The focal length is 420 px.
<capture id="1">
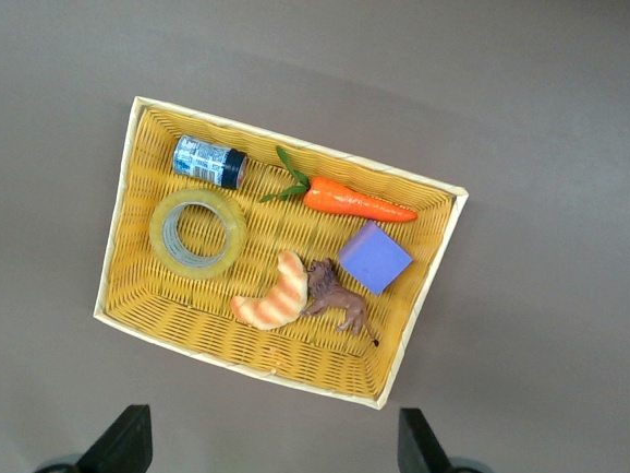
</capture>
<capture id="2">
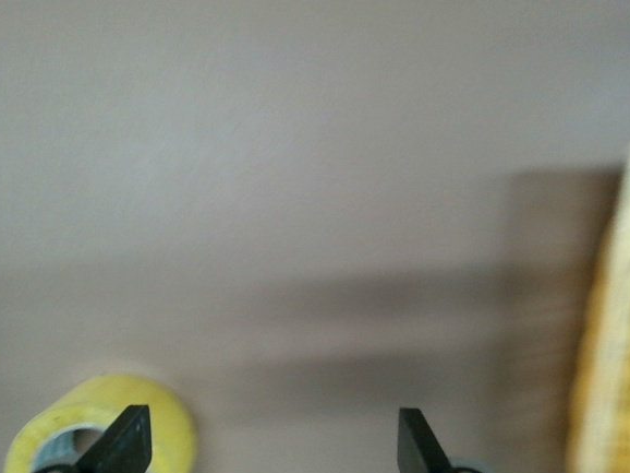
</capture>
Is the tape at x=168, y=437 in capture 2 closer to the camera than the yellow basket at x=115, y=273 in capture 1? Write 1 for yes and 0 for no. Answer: 1
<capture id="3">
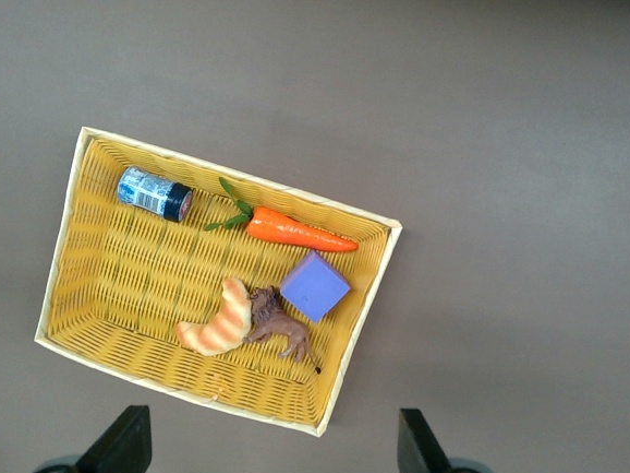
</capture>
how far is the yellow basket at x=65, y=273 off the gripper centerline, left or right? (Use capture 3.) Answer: 10.9 inches to the left
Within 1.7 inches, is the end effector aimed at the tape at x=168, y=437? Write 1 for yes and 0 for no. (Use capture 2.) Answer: 0
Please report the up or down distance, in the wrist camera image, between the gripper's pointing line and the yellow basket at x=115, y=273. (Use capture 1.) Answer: 0.3 inches up
